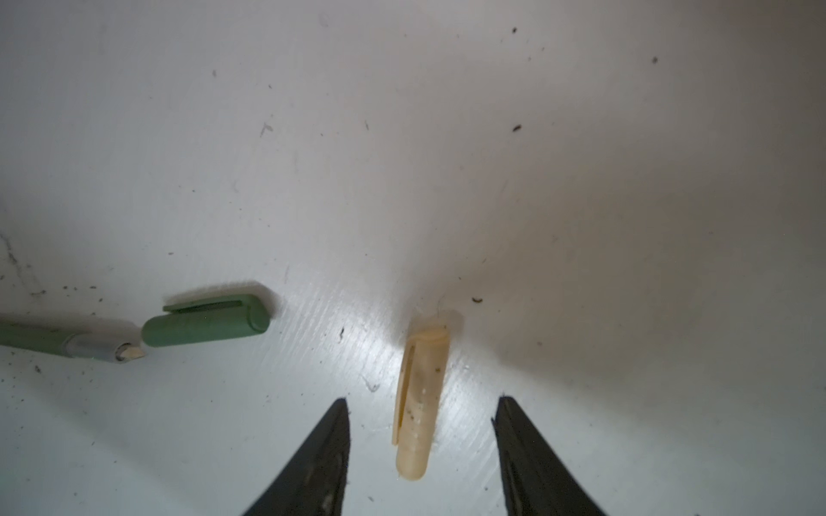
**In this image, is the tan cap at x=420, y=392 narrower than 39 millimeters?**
Yep

